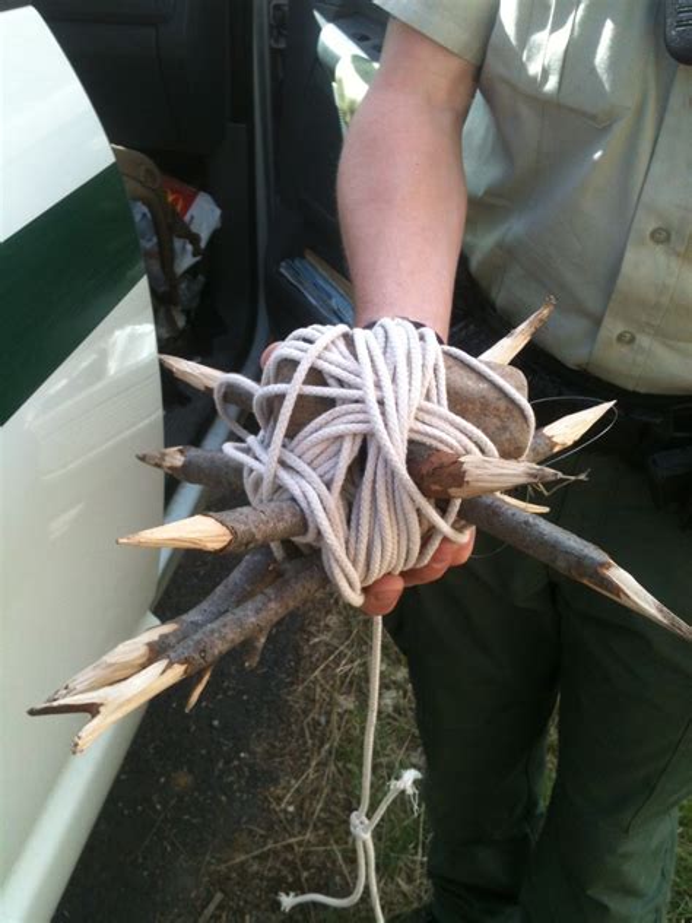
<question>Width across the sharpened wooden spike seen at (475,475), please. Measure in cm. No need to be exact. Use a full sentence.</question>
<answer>The sharpened wooden spike seen at (475,475) is roughly 2 cm across.</answer>
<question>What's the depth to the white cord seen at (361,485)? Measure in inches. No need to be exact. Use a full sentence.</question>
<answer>The white cord seen at (361,485) has a depth from the camera of 36 in.</answer>
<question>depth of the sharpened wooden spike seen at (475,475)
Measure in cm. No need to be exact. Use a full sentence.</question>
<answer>The distance from the camera to the sharpened wooden spike seen at (475,475) is 88 cm.</answer>
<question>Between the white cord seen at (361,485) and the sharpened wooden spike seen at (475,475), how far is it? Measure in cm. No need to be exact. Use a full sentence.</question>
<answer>The white cord seen at (361,485) lies at a distance from the sharpened wooden spike seen at (475,475) of about 8 cm.</answer>
